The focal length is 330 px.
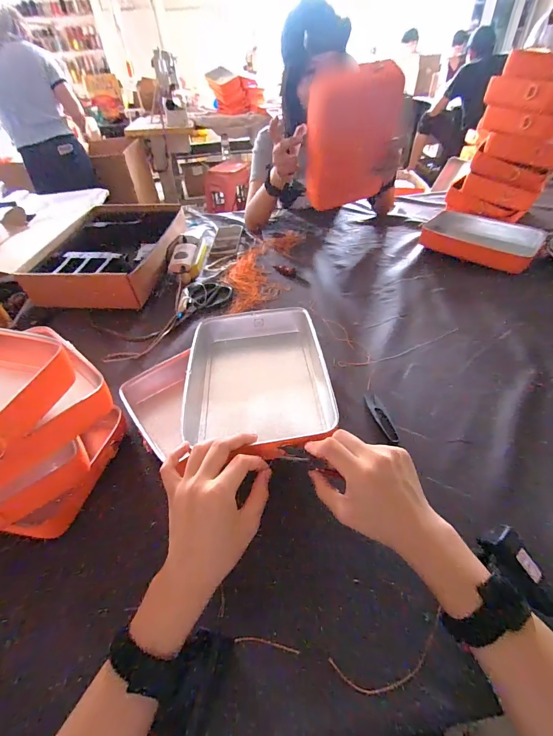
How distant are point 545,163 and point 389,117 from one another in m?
0.405

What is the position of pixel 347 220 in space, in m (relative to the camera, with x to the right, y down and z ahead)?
(0.223, -0.464, 1.043)

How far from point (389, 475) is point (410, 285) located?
56.4 cm

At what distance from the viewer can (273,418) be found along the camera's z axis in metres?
0.447

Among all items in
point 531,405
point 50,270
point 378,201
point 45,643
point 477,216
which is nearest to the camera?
point 45,643

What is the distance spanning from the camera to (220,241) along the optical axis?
5.587ft

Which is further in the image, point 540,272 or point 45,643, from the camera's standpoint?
point 540,272

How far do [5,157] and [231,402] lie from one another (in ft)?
7.919

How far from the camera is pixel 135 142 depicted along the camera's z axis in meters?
2.173

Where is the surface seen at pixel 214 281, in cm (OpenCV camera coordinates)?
(-14.9, -20.7, 79.8)

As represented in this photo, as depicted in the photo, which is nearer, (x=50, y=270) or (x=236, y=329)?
(x=236, y=329)

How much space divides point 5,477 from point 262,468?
0.842ft

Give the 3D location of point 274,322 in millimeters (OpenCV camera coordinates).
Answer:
(-4, -77, 560)

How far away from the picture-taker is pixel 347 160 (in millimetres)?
741

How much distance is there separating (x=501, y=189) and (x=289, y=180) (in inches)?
21.37

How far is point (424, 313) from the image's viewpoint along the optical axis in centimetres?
67.4

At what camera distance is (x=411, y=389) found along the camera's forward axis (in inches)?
21.23

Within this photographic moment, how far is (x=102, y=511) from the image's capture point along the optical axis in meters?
0.447

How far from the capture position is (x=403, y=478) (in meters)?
0.313

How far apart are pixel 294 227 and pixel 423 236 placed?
14.54 inches

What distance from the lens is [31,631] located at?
383 millimetres

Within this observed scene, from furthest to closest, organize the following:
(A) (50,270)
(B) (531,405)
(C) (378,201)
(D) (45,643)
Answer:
(C) (378,201), (A) (50,270), (B) (531,405), (D) (45,643)

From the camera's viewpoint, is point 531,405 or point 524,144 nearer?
point 531,405
